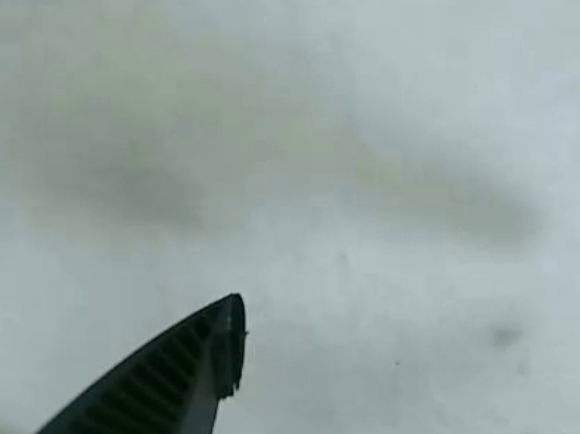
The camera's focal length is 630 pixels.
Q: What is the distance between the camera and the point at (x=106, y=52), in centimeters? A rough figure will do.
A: 13 centimeters or so.
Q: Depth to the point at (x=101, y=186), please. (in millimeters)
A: Close to 141 millimeters.
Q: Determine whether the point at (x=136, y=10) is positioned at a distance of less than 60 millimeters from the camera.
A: No
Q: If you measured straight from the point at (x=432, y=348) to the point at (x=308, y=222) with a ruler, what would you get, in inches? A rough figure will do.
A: I get 2 inches.
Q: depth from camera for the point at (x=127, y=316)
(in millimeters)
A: It's roughly 159 millimeters from the lens.
